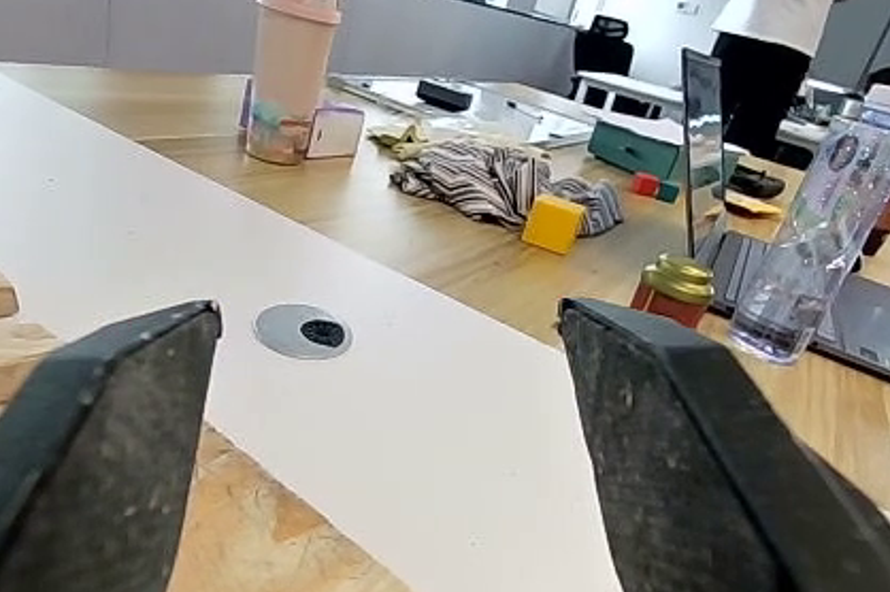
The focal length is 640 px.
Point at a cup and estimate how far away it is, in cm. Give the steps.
Position in the image: (288, 73)
Endpoints: (255, 65), (323, 81)
Apparent size = √((323 − 255)² + (81 − 65)²) = 70 px
True size ≈ 7.4 cm
Distance = focal length × true size ÷ apparent size = 640 × 7.4 ÷ 70 = 67.7 cm
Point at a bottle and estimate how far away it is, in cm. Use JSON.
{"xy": [825, 241], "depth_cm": 50.7}
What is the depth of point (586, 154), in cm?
125.0
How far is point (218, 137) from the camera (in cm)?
77.4
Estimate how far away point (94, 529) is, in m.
0.065
